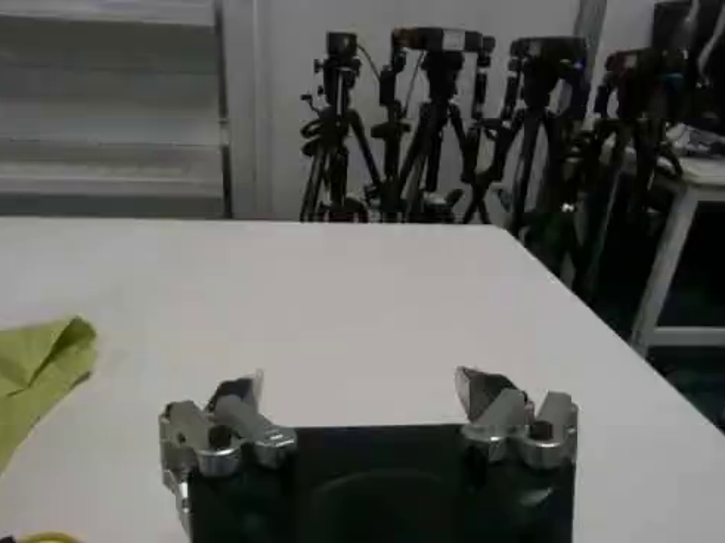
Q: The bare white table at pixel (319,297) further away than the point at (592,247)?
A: no
